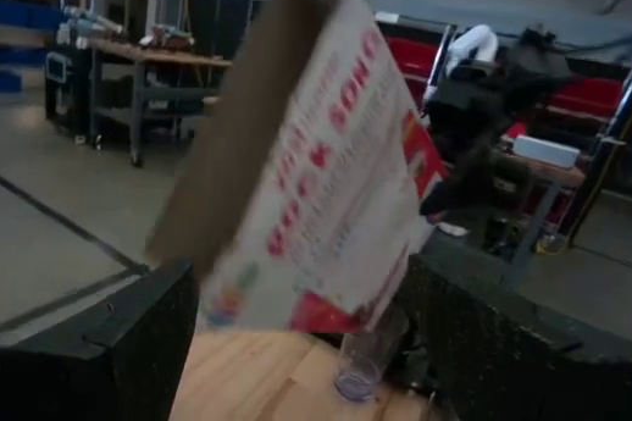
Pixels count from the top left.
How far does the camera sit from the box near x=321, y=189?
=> roughly 23.6 cm
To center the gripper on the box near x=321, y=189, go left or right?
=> right
